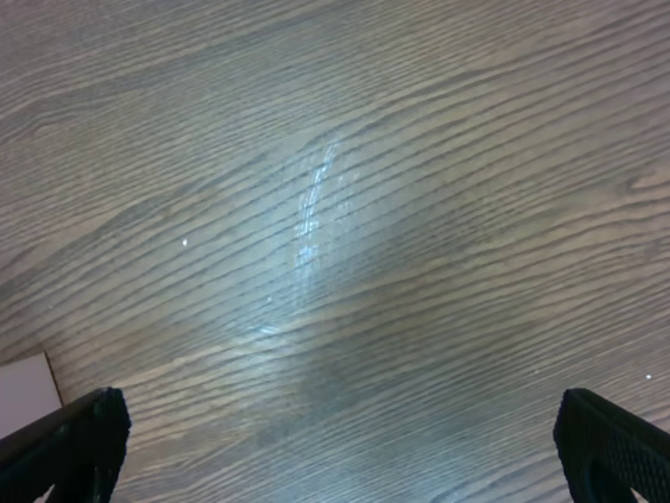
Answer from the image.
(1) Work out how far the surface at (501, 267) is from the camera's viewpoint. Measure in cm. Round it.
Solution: Depth: 33cm.
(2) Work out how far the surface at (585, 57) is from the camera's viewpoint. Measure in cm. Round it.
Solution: Depth: 33cm.
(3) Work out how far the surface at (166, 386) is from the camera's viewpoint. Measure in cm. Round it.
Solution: Depth: 34cm.
